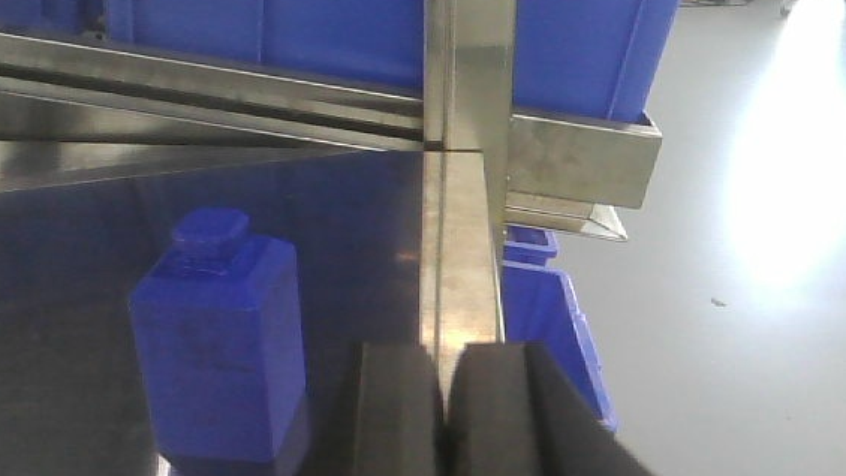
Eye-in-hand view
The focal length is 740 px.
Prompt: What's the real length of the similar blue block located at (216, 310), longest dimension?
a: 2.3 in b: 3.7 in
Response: b

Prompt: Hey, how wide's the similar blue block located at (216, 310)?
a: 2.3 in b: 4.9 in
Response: a

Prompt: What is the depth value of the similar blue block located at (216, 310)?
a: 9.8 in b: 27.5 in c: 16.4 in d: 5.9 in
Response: a

